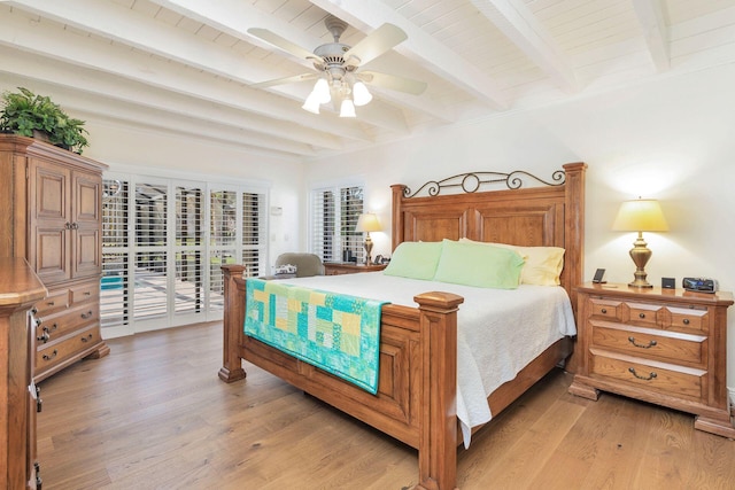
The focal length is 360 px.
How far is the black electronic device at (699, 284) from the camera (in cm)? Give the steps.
Endpoints: (681, 282), (716, 286)
Physical size ≈ 23.9 cm
Size in the image = √((716 − 681)² + (286 − 282)²) = 35 px
Depth = focal length × physical size / size in the image = 360 × 23.9 / 35 = 245.8 cm
